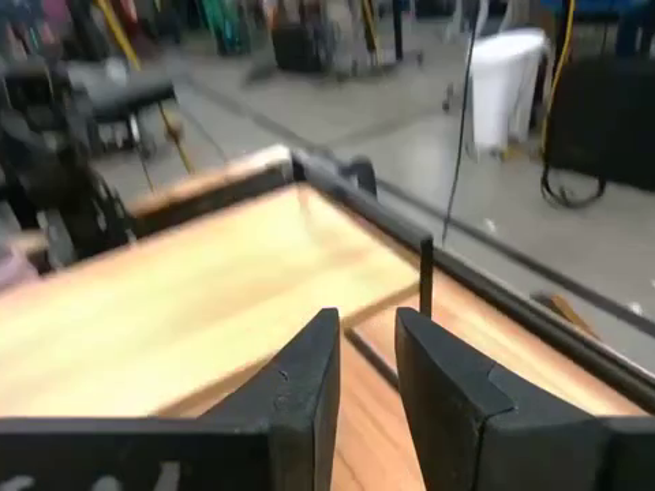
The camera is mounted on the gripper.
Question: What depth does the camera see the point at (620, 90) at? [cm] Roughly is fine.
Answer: I'd say 192 cm.

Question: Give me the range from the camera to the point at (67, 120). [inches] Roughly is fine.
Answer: That's 19 in.

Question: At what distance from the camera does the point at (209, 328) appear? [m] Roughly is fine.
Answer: Roughly 0.30 m.

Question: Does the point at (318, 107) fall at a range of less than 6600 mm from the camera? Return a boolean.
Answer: true

